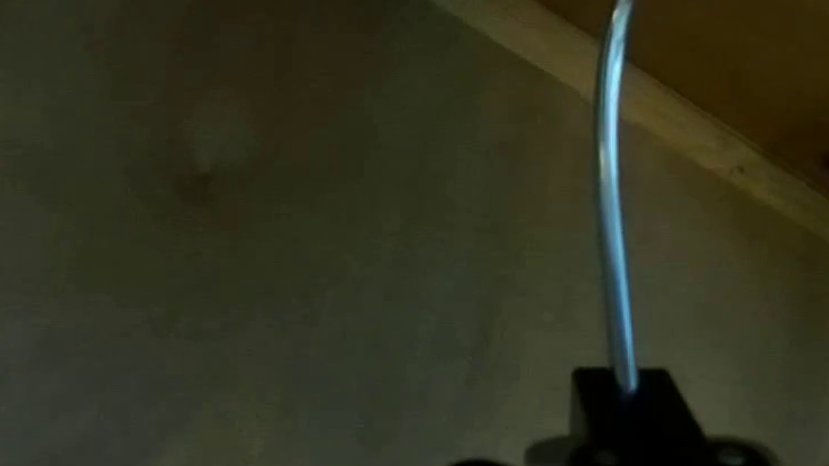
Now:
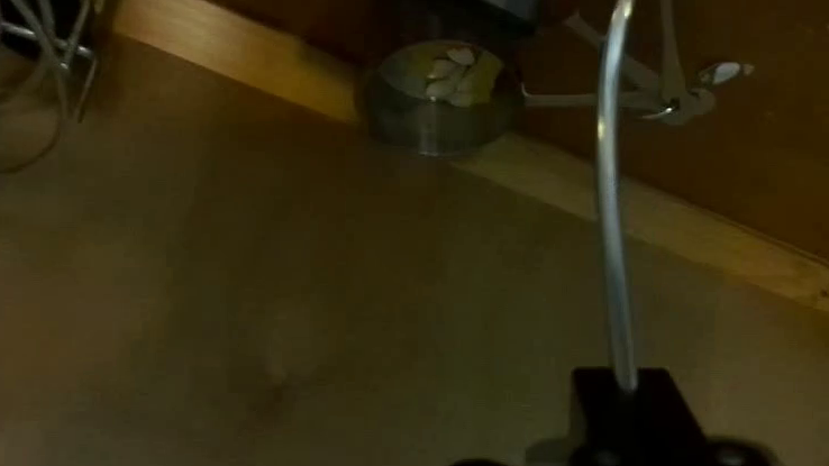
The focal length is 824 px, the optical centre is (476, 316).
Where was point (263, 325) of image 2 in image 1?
[195, 112]
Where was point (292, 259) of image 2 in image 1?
[229, 51]
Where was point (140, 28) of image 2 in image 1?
out of view
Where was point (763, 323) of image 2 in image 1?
[680, 190]
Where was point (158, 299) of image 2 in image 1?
[87, 68]
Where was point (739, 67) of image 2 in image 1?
out of view
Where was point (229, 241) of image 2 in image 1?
[164, 21]
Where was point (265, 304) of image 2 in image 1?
[198, 92]
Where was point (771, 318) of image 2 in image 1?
[688, 186]
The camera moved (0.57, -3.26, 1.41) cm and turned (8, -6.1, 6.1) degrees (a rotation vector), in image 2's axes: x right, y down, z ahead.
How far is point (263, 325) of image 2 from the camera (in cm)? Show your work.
Match in image 1: (195, 112)
Lens distortion: small
With the camera's turn undone = (195, 112) rotated by (-8, 6.1, -6.1) degrees = (282, 260)
Disparity in y = 260 - 325 = -65 px
Pixels from centre = 260 - 316 = -56 px
Depth = (focal length * move down - pixels from centre * move ahead) / disparity = (824 * (-3.26) - (-56) * 1.41) / (-65) = (-2686.24 - (-78.96)) / (-65) = -2607.28 / (-65) = 40.1 cm
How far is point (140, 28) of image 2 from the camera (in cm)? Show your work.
Match in image 1: out of view, so can't triangulate
Depth by eye ≈ 42.3 cm
